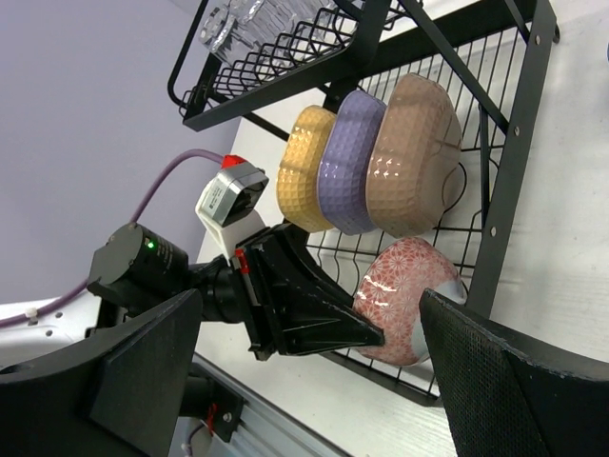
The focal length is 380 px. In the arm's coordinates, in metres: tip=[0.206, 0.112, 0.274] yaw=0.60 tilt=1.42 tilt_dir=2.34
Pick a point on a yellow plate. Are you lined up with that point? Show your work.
Yellow plate: at (297, 178)
Spot straight below the gripper: (549, 353)
Error right in the picture ≈ -0.157 m
Error up in the picture ≈ 0.191 m
Picture right, in the arm's axes = (cos(yaw), sin(yaw)) = (cos(0.60), sin(0.60)) = (0.825, 0.565)
Picture up, in the arm's axes = (-sin(yaw), cos(yaw)) = (-0.565, 0.825)
Move = error right × picture right + error up × picture up = -0.157 × (0.825, 0.565) + 0.191 × (-0.565, 0.825) = (-0.237, 0.069) m
New position = tip + move = (0.206, 0.112) + (-0.237, 0.069) = (-0.031, 0.181) m
Distance to move = √((-0.237)² + 0.069²) = 0.247 m
Lined up (within 0.02 m)? 0.247 ≥ 0.02, so no
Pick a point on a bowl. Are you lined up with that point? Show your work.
Bowl: at (409, 267)
Spot straight below the gripper: (549, 353)
Error right in the picture ≈ -0.048 m
Error up in the picture ≈ 0.061 m
Picture right, in the arm's axes = (cos(yaw), sin(yaw)) = (cos(0.60), sin(0.60)) = (0.825, 0.565)
Picture up, in the arm's axes = (-sin(yaw), cos(yaw)) = (-0.565, 0.825)
Move = error right × picture right + error up × picture up = -0.048 × (0.825, 0.565) + 0.061 × (-0.565, 0.825) = (-0.074, 0.023) m
New position = tip + move = (0.206, 0.112) + (-0.074, 0.023) = (0.132, 0.135) m
Distance to move = √((-0.074)² + 0.023²) = 0.077 m
Lined up (within 0.02 m)? 0.077 ≥ 0.02, so no
